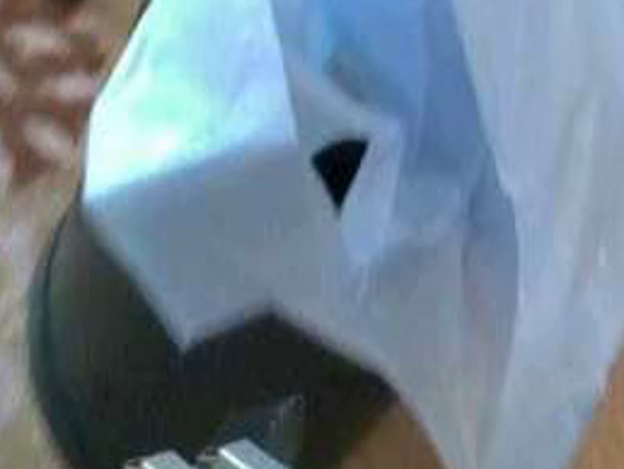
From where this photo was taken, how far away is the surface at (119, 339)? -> It's 43.0 centimetres away.
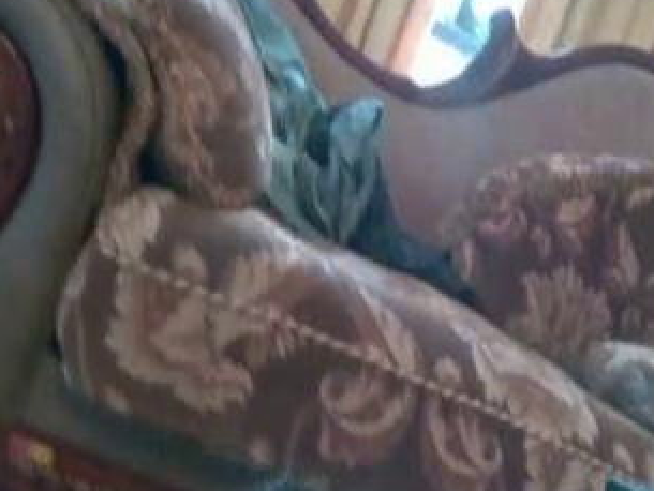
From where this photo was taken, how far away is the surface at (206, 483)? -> It's 103.0 centimetres away.
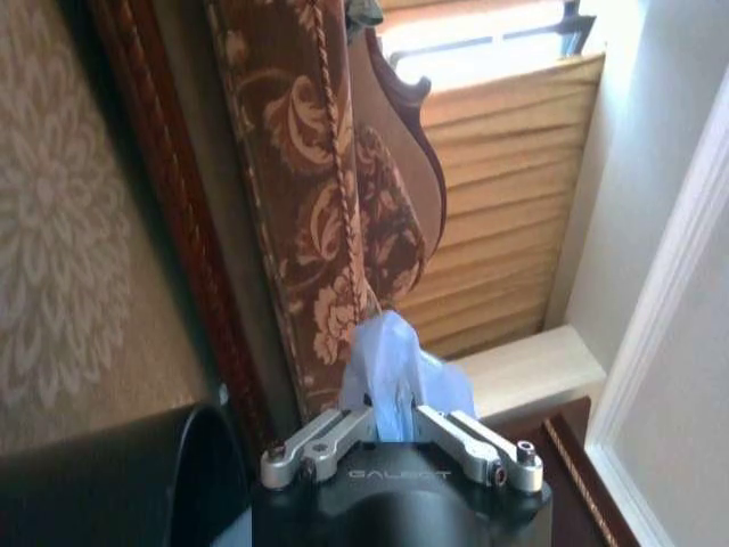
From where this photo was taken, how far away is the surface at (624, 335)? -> It's 251.2 centimetres away.
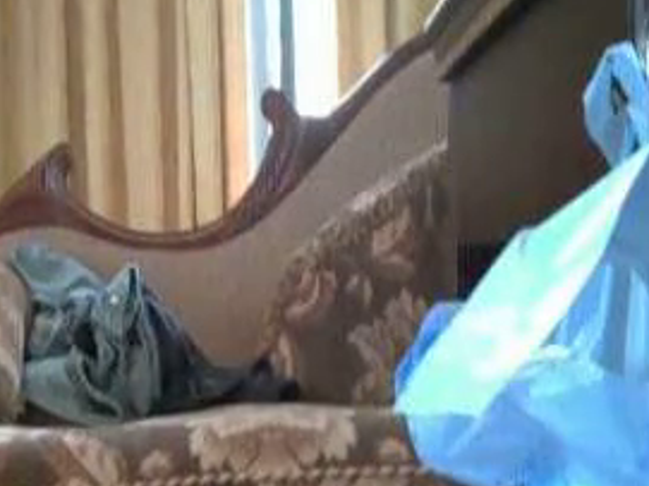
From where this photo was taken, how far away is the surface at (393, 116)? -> It's 202.3 centimetres away.
